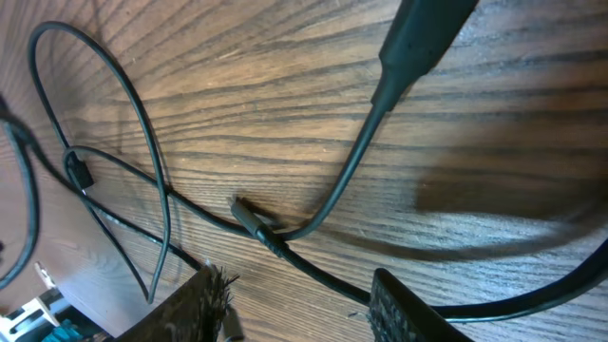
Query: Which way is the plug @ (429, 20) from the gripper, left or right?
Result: Right.
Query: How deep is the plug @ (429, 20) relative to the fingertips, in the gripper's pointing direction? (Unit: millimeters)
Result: Around 8 mm.
